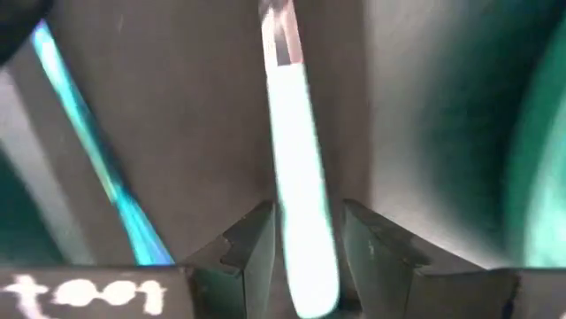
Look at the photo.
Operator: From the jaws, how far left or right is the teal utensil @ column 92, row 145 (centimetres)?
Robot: 8.3 cm left
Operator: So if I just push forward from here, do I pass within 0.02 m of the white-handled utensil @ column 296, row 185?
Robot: yes
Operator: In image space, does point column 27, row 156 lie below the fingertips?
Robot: no
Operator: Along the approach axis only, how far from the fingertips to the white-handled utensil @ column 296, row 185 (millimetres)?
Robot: 8 mm
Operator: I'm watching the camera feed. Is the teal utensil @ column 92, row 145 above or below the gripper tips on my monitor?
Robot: above
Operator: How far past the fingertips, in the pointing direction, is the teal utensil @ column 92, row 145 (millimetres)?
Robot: 6 mm
